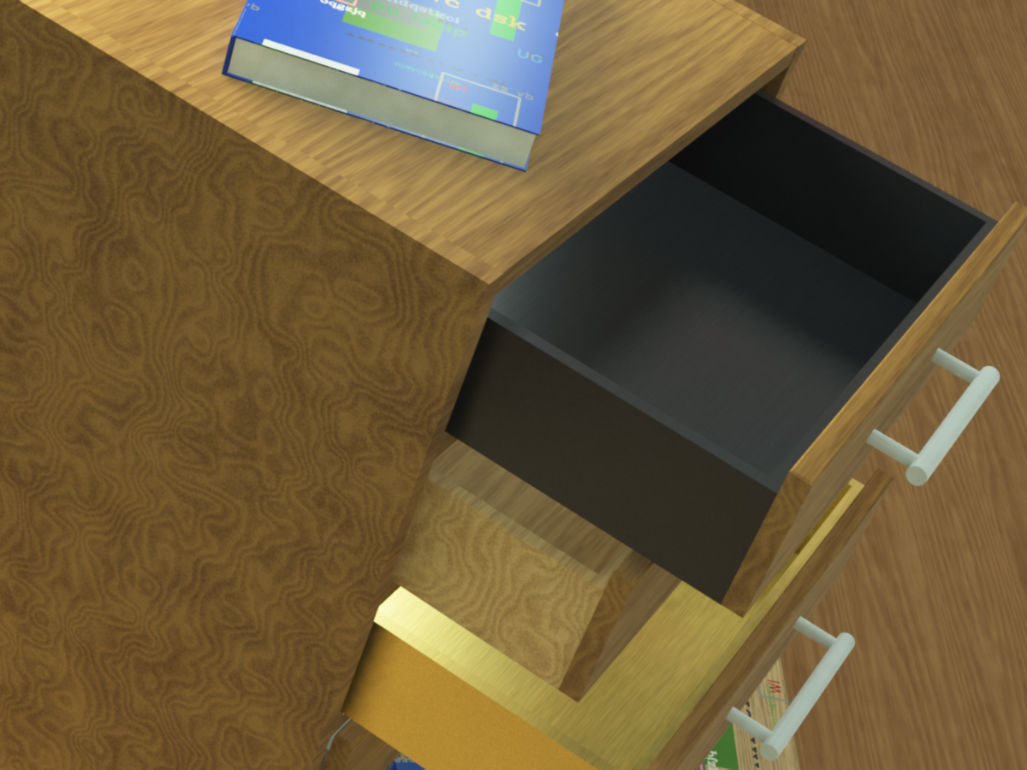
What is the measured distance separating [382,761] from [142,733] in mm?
142

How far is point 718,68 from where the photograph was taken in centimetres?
115.2

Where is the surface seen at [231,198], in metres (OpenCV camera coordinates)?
(-0.133, -0.088, 0.968)

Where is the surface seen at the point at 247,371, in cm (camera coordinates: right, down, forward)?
(-13.1, -0.7, 101.1)

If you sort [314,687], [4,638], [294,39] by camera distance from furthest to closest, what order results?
[4,638] > [314,687] > [294,39]

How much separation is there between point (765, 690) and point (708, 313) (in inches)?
20.05

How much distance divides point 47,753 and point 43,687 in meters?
0.05

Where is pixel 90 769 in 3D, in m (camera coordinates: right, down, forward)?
(-0.250, 0.227, 1.209)

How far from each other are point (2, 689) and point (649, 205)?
479 millimetres

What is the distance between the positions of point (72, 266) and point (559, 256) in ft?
0.88

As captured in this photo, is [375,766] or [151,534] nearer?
[151,534]

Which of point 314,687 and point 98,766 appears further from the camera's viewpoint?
point 98,766

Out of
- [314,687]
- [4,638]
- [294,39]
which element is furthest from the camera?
[4,638]

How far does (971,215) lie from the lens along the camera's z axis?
117.7 cm

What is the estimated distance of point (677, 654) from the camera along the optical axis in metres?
1.23

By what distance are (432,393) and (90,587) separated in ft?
0.95

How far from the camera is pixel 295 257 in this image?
37.96 inches

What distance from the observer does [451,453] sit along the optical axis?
114.3 centimetres

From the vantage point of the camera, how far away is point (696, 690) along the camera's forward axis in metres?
1.11

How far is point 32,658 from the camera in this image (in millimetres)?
1191

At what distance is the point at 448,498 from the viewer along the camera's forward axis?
1.01m

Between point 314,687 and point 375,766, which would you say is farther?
point 375,766

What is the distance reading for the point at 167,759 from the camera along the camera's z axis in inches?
46.05
